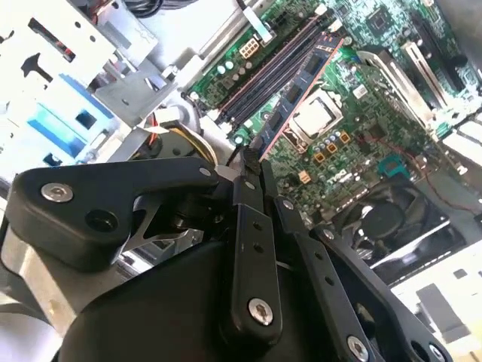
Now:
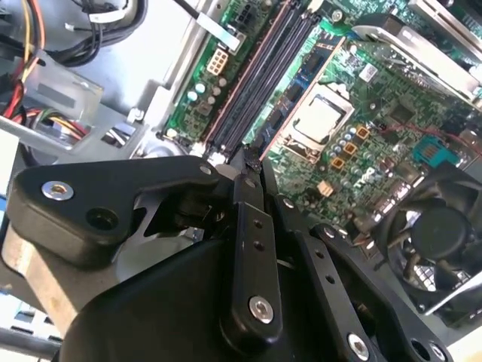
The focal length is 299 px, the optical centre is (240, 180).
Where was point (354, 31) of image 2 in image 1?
[357, 55]
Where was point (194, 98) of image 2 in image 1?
[222, 72]
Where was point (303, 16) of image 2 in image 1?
[323, 33]
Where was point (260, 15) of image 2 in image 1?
[291, 22]
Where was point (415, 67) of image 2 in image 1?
[393, 91]
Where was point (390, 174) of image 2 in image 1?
[357, 178]
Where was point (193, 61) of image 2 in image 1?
[228, 42]
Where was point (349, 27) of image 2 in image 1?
[354, 52]
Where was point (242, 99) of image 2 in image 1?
[258, 84]
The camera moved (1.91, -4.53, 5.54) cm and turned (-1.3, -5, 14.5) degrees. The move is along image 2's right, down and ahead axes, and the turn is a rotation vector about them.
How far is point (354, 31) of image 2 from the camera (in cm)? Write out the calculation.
In image 1: (357, 55)
Lens distortion: small
Corrected for the turn = (357, 55) rotated by (1.3, 5, -14.5) degrees = (351, 13)
Shift in y = 13 - 31 = -18 px
Pixels from centre = 13 - 180 = -167 px
Depth = (focal length × move down - pixels from centre × move ahead) / shift = (299 × (-4.53) - (-167) × 5.54) / (-18) = (-1354.47 - (-925.18)) / (-18) = -429.29 / (-18) = 23.8 cm
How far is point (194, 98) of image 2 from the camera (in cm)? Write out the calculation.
In image 1: (222, 72)
Lens distortion: small
Corrected for the turn = (222, 72) rotated by (1.3, 5, -14.5) degrees = (220, 70)
Shift in y = 70 - 98 = -28 px
Pixels from centre = 70 - 180 = -110 px
Depth = (focal length × move down - pixels from centre × move ahead) / shift = (299 × (-4.53) - (-110) × 5.54) / (-28) = (-1354.47 - (-609.4)) / (-28) = -745.07 / (-28) = 26.6 cm
